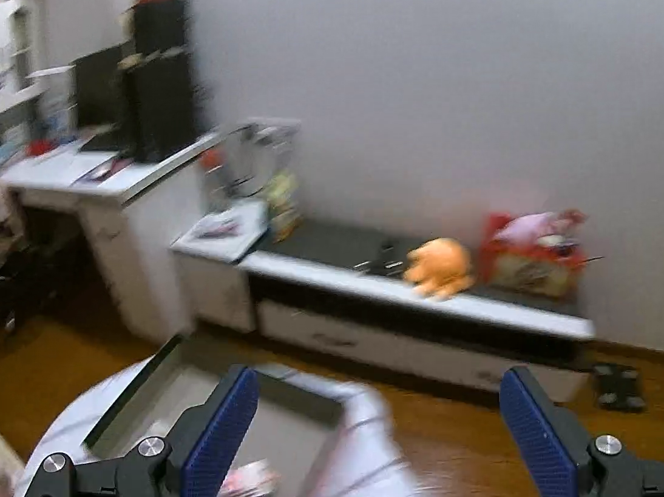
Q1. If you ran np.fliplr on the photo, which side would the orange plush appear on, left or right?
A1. Left

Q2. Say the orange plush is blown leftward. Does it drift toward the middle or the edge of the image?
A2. The middle

